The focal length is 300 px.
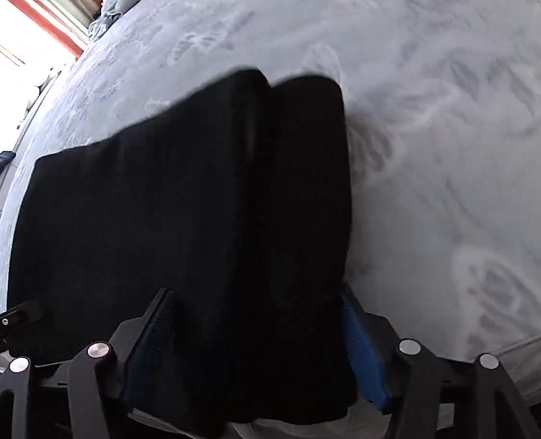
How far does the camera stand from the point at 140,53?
41.6cm

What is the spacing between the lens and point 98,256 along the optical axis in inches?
6.88

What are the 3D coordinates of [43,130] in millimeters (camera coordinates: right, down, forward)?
(-586, -232, 575)

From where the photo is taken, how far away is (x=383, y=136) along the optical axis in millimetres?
154

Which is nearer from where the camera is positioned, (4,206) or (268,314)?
(268,314)

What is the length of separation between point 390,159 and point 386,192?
0.065 ft

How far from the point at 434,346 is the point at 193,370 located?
10.4 cm

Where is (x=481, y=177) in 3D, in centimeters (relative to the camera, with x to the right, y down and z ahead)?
(10.6, -2.0, 11.9)

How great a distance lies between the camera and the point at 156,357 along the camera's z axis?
0.090 m

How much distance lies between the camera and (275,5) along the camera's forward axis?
0.914 ft

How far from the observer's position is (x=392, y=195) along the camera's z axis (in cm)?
13.8

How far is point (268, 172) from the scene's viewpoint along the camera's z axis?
14.3cm

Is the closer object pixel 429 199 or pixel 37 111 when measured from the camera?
pixel 429 199

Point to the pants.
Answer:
[181,213]

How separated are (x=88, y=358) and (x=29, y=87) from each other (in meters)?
2.252

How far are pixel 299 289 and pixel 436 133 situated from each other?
111 mm

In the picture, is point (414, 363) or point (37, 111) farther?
point (37, 111)

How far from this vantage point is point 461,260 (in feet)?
0.364
